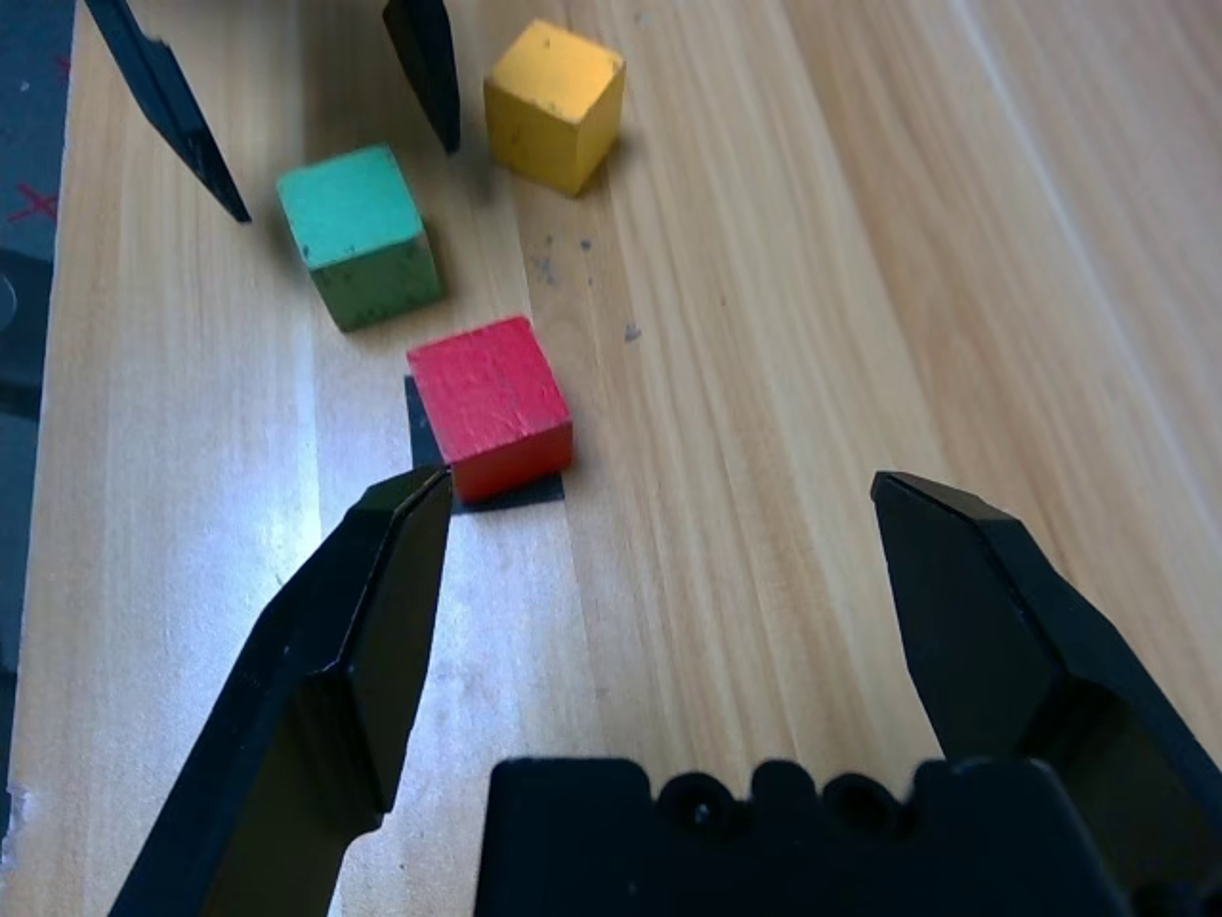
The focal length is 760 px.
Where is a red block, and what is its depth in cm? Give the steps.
Position in the image: (491, 402)
Edges: (468, 330), (523, 483)
Span in the image = sqrt((523 - 468)^2 + (483 - 330)^2) = 163 px
True span ≈ 5.2 cm
Depth = focal length * true span / span in the image = 760 * 5.2 / 163 = 24.2 cm
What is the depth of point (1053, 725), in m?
0.08
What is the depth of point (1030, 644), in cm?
8.4
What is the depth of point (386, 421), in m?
0.26
